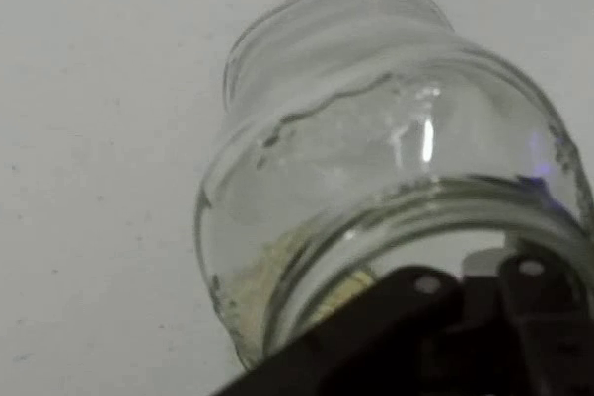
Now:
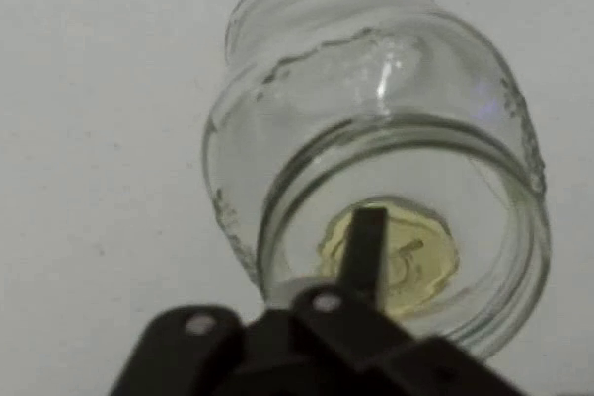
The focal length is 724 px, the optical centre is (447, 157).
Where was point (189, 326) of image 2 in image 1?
on the gripper
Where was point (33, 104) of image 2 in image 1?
out of view
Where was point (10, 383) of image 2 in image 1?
out of view
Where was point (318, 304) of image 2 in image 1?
on the gripper
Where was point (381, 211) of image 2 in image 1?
moved
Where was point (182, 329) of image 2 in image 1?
on the gripper
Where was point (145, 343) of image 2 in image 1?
on the gripper
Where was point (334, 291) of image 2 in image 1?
on the gripper
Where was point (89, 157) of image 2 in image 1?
out of view
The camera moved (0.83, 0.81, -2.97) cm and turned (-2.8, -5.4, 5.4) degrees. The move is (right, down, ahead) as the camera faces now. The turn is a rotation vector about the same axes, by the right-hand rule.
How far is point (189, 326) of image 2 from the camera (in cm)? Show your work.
Same point in image 1: it moves with the camera, so can't triangulate
Depth ≈ 10.5 cm
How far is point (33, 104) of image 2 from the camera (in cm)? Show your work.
Same point in image 1: out of view, so can't triangulate
Depth ≈ 27.7 cm
